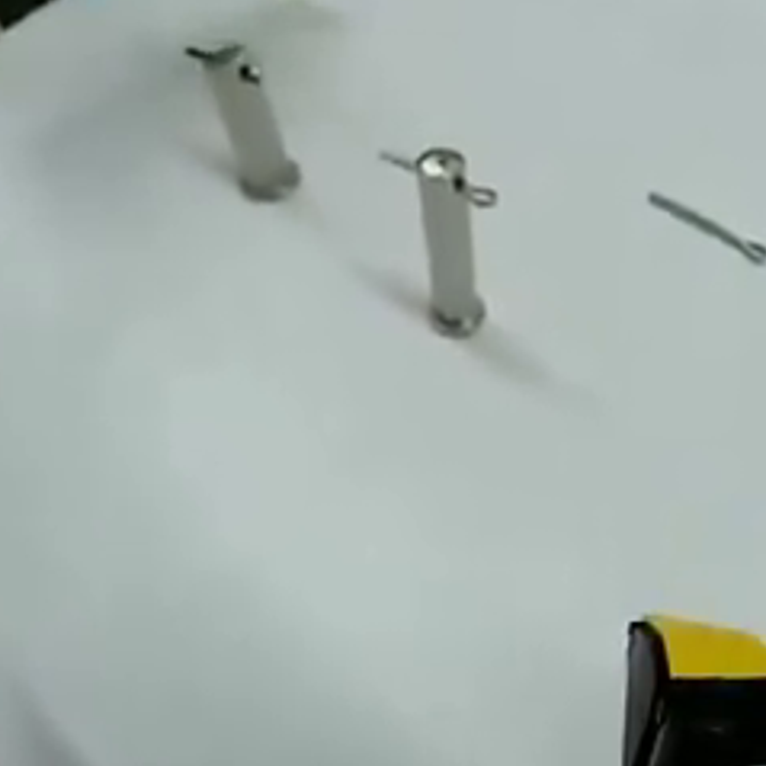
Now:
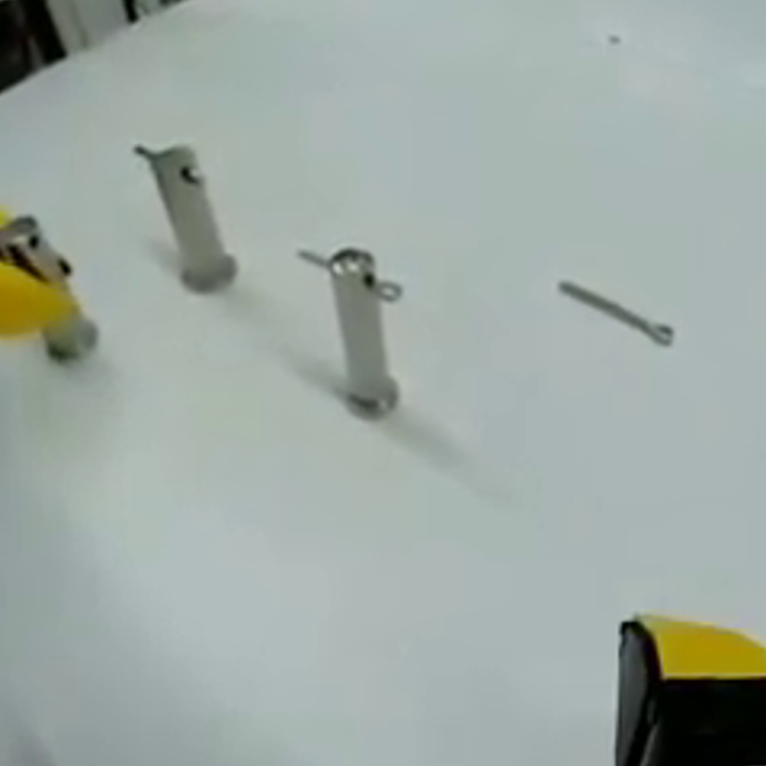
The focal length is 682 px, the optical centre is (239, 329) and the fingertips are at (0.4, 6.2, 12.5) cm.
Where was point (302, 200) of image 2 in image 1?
[365, 103]
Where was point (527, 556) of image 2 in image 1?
[622, 495]
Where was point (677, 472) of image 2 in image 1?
out of view
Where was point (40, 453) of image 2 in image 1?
[92, 373]
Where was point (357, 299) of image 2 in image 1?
[445, 205]
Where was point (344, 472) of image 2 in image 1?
[422, 396]
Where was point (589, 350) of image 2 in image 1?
[680, 267]
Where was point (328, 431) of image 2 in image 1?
[405, 350]
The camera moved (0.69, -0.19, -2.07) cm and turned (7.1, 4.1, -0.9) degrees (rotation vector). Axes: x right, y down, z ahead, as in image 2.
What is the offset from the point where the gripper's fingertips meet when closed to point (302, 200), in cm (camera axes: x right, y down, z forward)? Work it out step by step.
Same point in image 1: (365, 103)
Lens distortion: too large to triangulate
Depth by eye ≈ 34.8 cm
Right of the camera = (x - centre x) × depth / focal length = (302 - 239) × 34.8 / 682 = 3.2 cm
Down from the camera = (y - centre y) × depth / focal length = (200 - 329) × 34.8 / 682 = -6.6 cm
From the fingertips = (right, down, depth) - fingertips = (3.2, -6.6, 34.8) - (0.4, 6.2, 12.5) = (2.8, -12.8, 22.3) cm
If I closed now, would that point be between the fingertips? no
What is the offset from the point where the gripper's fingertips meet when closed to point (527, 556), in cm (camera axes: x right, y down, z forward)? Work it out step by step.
Same point in image 1: (622, 495)
Lens distortion: too large to triangulate
Depth by eye ≈ 18.2 cm
Right of the camera ≈ 8.5 cm
Down from the camera ≈ 6.7 cm
From the fingertips = (right, down, depth) - fingertips = (8.5, 6.7, 18.2) - (0.4, 6.2, 12.5) = (8.1, 0.5, 5.7) cm
If I closed now, would that point be between the fingertips? no
